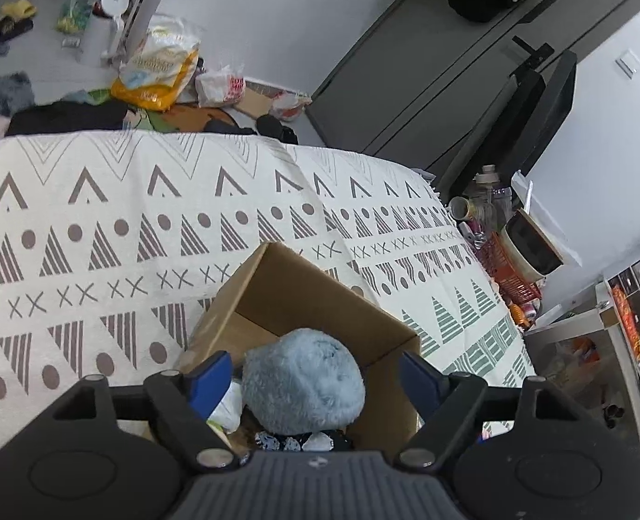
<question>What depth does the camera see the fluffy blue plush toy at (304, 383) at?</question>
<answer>215mm</answer>
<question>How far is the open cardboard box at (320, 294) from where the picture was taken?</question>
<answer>271mm</answer>
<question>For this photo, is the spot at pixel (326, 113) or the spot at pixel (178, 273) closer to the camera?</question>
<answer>The spot at pixel (178, 273)</answer>
